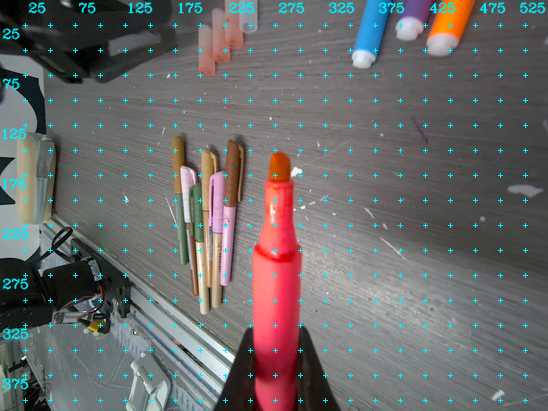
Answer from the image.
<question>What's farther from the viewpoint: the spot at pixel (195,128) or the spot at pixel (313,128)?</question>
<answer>spot at pixel (195,128)</answer>
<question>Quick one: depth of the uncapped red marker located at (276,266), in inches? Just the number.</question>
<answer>2.4</answer>
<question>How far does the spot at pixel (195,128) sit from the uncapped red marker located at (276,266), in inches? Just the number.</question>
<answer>8.9</answer>
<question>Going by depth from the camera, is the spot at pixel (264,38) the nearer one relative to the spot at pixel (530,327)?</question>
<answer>No.</answer>
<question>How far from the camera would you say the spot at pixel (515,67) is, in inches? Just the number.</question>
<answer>4.7</answer>
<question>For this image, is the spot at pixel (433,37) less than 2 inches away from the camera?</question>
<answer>No.</answer>
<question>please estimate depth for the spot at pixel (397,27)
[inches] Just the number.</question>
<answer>5.3</answer>
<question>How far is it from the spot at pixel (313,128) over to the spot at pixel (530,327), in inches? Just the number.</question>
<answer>6.8</answer>
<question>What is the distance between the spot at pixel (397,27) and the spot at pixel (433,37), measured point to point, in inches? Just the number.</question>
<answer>0.8</answer>
